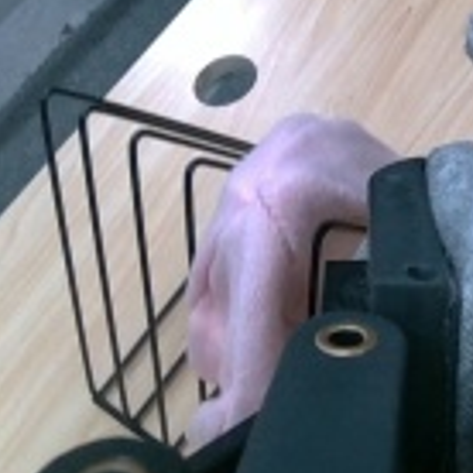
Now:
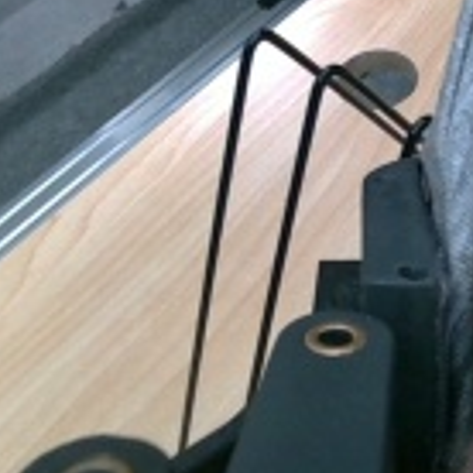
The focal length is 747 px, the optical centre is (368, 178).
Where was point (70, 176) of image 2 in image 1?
hidden
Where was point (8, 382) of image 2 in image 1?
out of view
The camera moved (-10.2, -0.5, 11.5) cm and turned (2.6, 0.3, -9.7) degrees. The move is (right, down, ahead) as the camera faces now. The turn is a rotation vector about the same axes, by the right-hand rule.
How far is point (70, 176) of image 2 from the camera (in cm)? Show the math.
Same point in image 1: hidden, so can't triangulate
Depth by eye ≈ 118.9 cm
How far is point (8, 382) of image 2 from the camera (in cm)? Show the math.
Same point in image 1: out of view, so can't triangulate
Depth by eye ≈ 34.4 cm
